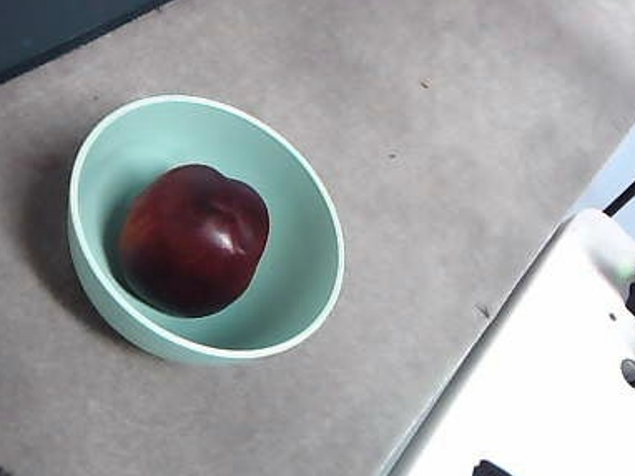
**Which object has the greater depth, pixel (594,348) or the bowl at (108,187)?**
pixel (594,348)

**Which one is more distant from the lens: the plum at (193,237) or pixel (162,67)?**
pixel (162,67)

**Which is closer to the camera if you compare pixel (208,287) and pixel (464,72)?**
pixel (208,287)

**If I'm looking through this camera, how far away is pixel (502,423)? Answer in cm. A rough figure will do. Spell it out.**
forty-one centimetres

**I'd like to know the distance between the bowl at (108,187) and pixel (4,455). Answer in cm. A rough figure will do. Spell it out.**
twelve centimetres

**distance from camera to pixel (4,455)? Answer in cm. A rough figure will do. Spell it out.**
twenty-seven centimetres

